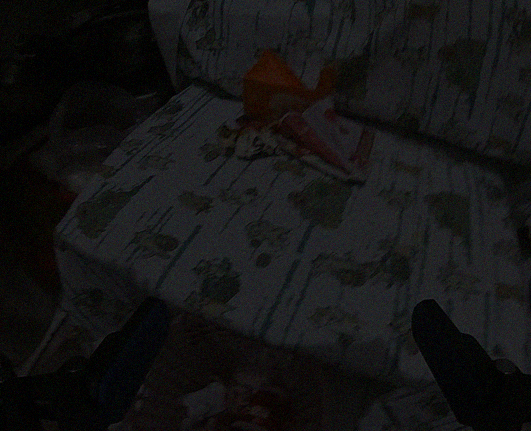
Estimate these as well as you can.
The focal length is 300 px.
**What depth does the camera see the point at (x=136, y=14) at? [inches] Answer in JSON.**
{"answer_in": 15.4}

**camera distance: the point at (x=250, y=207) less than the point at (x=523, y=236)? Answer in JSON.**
{"answer": true}

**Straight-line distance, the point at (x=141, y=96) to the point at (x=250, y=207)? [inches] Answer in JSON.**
{"answer_in": 17.3}

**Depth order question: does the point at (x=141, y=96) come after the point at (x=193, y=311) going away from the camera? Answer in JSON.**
{"answer": true}

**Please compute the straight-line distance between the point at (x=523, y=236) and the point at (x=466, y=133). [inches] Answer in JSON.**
{"answer_in": 11.6}

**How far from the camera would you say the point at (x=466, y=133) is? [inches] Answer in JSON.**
{"answer_in": 13.2}

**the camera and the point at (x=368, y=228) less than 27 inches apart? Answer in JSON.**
{"answer": true}

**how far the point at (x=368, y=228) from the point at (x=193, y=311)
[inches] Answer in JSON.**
{"answer_in": 7.5}

